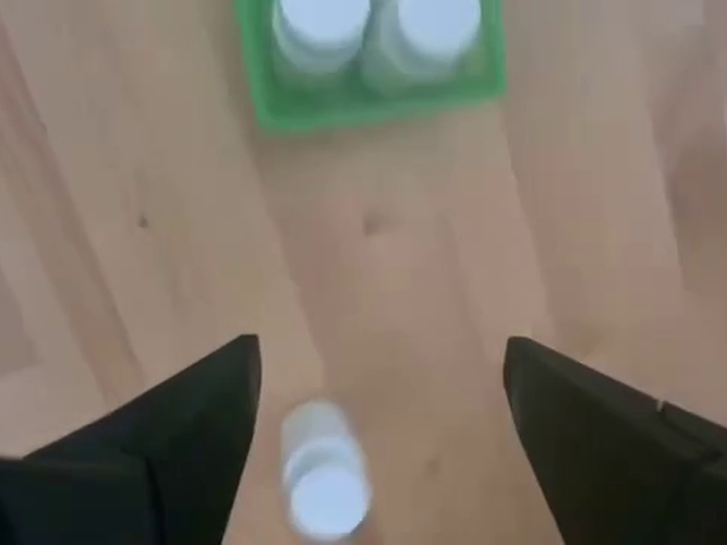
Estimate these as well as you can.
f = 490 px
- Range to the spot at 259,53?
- 23.4cm
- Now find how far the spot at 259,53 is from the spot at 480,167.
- 13.3cm
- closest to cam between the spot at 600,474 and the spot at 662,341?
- the spot at 600,474
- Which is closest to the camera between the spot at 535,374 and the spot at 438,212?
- the spot at 535,374
